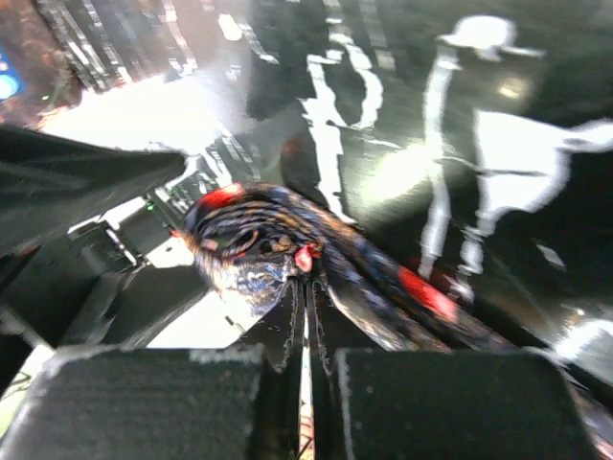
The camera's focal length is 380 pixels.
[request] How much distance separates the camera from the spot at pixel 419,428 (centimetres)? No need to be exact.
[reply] It's roughly 3 centimetres from the lens.
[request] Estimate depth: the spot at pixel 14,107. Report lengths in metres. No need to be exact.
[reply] Roughly 0.38 metres.
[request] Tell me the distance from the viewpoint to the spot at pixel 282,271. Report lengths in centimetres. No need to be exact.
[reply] Roughly 14 centimetres.
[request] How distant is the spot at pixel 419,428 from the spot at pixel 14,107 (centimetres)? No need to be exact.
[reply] 50 centimetres or so.
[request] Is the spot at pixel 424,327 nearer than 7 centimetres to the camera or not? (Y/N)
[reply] N
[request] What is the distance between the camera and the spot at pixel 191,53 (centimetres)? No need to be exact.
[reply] The spot at pixel 191,53 sits about 13 centimetres away.
